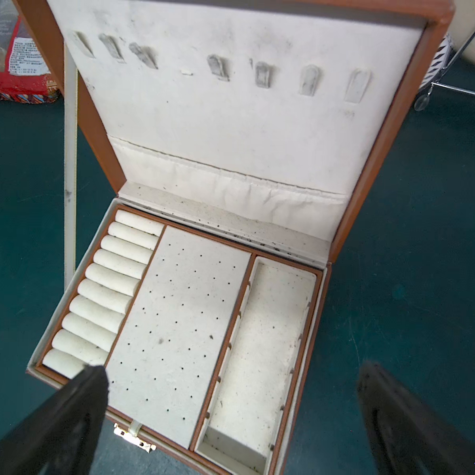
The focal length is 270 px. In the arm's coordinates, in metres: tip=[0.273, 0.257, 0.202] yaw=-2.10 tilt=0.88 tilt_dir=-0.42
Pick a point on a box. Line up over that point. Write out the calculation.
Box: at (244, 107)
Spot straight below the gripper: (252, 367)
Error right in the image ≈ 0.006 m (measured parallel to the ground, though from here the point appears left of the landing spot)
Error up in the image ≈ 0.155 m
Image right, in the arm's axes = (cos(yaw), sin(yaw)) = (cos(-2.10), sin(-2.10)) = (-0.505, -0.863)
Image up, in the arm's axes = (-sin(yaw), cos(yaw)) = (0.863, -0.505)
Move = error right · image right + error up · image up = 0.006 · (-0.505, -0.863) + 0.155 · (0.863, -0.505) = (0.131, -0.083) m
New position = tip + move = (0.273, 0.257) + (0.131, -0.083) = (0.404, 0.174) m
Length of the move = √(0.131² + (-0.083)²) = 0.155 m
Lined up before the move (within 0.02 m)? 0.155 ≥ 0.02, so no
